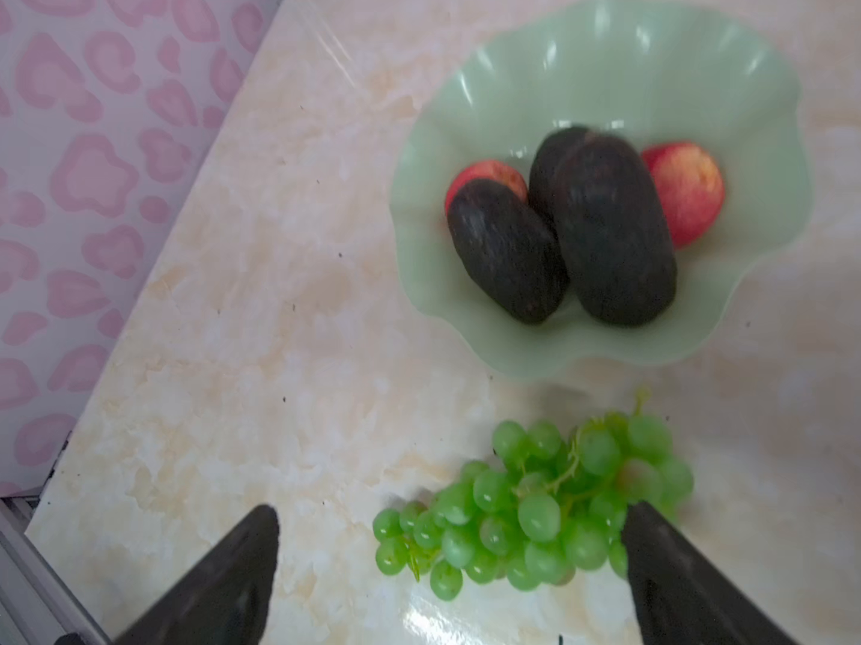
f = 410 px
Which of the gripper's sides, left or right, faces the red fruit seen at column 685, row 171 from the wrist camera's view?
right
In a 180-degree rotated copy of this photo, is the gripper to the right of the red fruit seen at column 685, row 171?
yes
